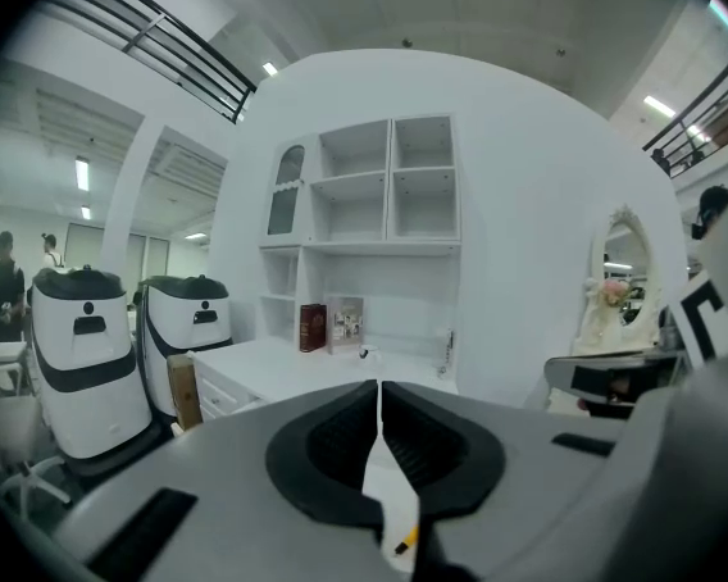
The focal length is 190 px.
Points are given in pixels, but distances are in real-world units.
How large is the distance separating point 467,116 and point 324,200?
3.441 ft

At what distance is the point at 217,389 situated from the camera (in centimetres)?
60.7

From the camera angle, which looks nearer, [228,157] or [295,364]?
[295,364]

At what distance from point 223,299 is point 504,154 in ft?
6.590

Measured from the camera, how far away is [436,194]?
889 mm

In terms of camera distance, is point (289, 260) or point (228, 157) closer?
point (289, 260)

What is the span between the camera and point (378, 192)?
3.142 ft

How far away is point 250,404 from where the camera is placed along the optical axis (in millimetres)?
521

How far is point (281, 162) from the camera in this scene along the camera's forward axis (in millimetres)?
982

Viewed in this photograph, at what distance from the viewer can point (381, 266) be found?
1019 millimetres

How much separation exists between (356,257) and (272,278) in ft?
1.693

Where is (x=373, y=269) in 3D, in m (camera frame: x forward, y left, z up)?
(1.034, -0.051, 0.114)

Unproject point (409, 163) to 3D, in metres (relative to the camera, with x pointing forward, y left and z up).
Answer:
(0.958, -0.251, 0.729)

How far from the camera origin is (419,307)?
94.7 centimetres

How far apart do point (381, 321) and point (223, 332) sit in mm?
1114

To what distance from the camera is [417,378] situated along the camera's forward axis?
0.683 meters

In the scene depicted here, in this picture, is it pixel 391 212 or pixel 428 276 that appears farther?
pixel 428 276

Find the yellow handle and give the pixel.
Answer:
(405, 541)
